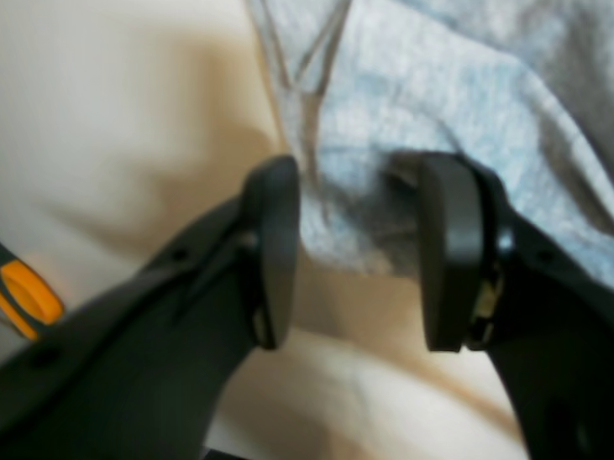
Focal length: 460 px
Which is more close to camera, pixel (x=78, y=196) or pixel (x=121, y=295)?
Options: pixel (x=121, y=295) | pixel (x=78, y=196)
pixel (x=121, y=295)
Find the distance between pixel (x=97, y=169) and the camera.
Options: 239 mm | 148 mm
239 mm
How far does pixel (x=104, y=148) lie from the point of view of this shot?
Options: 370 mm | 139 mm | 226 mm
226 mm
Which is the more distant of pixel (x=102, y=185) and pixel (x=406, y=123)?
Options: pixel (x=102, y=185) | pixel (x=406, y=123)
pixel (x=102, y=185)
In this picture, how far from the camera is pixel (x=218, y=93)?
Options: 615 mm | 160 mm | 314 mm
160 mm
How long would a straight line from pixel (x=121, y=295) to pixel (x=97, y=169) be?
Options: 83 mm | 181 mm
181 mm
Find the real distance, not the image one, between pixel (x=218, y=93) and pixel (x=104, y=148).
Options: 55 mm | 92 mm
92 mm
